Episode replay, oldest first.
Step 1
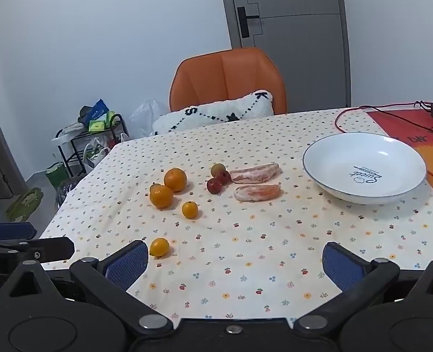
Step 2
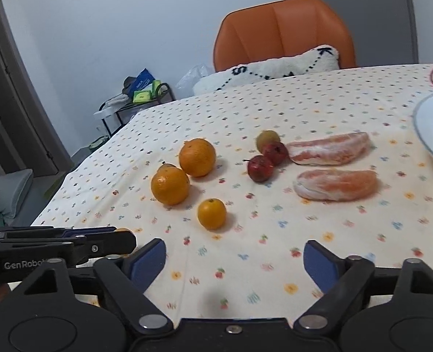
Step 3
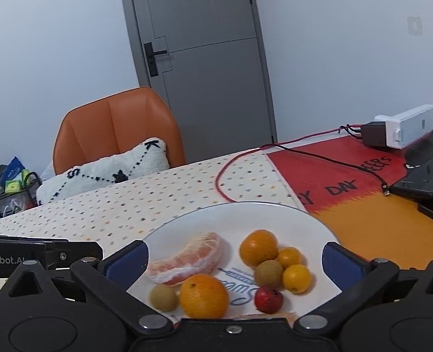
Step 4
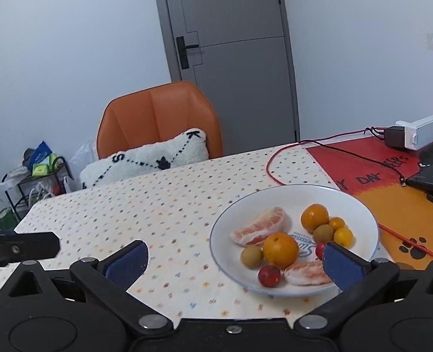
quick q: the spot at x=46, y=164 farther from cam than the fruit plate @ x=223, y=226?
yes
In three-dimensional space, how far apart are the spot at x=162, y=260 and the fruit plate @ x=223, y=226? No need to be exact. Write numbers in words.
ten centimetres
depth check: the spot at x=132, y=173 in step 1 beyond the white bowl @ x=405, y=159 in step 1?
yes
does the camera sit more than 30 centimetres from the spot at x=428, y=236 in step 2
no
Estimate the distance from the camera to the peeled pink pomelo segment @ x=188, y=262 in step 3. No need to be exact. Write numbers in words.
twenty-five centimetres
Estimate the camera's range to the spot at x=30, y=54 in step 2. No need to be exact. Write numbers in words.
two hundred thirteen centimetres
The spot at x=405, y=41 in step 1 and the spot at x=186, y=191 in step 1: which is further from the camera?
the spot at x=405, y=41 in step 1
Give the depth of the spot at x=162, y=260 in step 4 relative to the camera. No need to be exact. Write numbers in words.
thirty-six centimetres
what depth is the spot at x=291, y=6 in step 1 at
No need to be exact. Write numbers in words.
one hundred sixty-four centimetres
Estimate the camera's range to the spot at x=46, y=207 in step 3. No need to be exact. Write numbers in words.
fifty-two centimetres
